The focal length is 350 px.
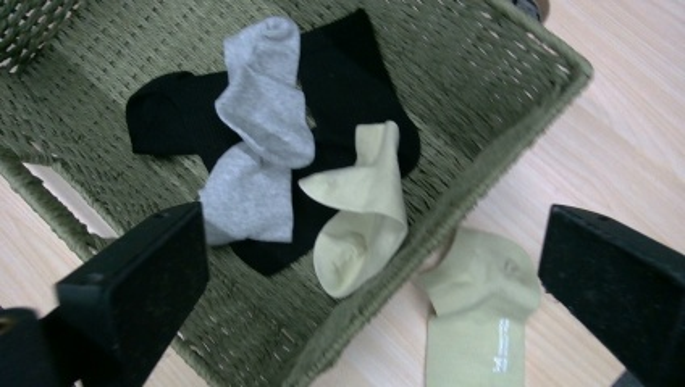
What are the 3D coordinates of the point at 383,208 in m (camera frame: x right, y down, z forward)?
(0.027, 0.010, 0.227)

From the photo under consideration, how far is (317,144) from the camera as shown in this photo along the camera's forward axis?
29.2cm

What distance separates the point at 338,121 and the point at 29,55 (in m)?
0.299

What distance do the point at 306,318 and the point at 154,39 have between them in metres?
0.290

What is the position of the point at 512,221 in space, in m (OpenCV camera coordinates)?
(0.142, 0.024, 0.290)

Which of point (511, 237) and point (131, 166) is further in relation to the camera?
point (131, 166)

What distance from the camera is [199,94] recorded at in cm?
29.9

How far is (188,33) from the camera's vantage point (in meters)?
0.323

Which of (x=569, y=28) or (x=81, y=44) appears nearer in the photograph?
(x=569, y=28)

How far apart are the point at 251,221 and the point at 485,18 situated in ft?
0.695

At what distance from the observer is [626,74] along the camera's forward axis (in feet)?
0.945

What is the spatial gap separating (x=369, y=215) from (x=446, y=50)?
13.5 cm

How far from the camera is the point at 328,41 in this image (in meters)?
0.298

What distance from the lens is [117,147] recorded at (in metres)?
0.322

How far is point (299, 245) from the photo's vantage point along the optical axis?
0.294 metres

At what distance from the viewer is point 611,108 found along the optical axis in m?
0.288

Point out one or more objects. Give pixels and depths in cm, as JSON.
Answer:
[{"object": "pale yellow-green cotton sock", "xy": [475, 318], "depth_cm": 28.8}, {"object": "black sock", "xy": [356, 79], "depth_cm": 29.6}, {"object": "light grey sock", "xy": [259, 137], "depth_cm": 27.6}]

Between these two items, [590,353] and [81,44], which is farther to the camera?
[81,44]
